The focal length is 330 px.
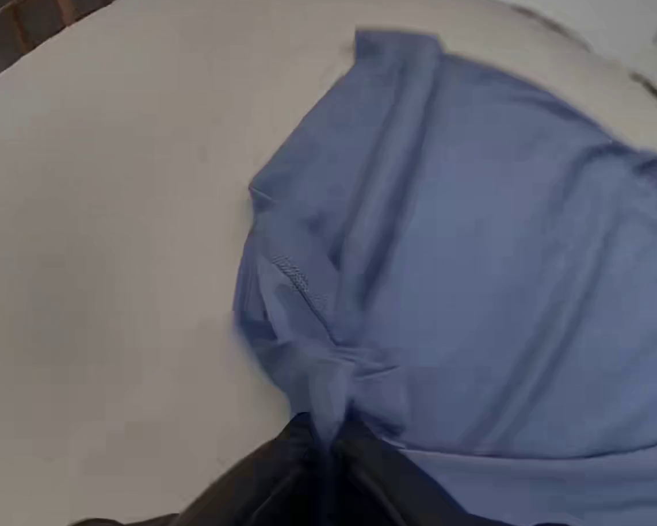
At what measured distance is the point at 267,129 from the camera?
216 millimetres

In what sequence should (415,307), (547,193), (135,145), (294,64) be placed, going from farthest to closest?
(294,64)
(547,193)
(135,145)
(415,307)

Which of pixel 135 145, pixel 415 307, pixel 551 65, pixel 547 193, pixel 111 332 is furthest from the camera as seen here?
pixel 551 65

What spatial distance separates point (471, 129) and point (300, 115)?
145 millimetres

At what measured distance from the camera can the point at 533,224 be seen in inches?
8.33

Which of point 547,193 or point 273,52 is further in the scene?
point 273,52

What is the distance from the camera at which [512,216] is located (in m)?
0.211

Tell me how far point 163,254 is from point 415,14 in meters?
0.575

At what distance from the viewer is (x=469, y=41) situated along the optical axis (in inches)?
15.81

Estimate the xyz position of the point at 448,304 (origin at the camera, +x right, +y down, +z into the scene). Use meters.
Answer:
(0.070, 0.024, 0.181)

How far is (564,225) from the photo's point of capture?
215mm

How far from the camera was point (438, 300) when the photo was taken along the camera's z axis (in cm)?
18.1

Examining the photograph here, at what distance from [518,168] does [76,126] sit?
0.380 meters

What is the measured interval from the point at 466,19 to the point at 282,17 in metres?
0.387

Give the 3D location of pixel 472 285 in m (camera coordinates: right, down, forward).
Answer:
(0.088, 0.013, 0.188)

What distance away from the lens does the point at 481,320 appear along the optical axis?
0.592ft

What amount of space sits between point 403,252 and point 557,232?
134 millimetres

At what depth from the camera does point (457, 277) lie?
0.188 metres

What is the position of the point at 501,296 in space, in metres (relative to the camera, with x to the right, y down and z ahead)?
(0.109, 0.021, 0.187)

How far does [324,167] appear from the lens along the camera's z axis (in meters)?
0.211

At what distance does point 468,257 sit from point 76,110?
0.363 metres

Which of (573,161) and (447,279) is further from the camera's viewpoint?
(573,161)

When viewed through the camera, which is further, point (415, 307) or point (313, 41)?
point (313, 41)
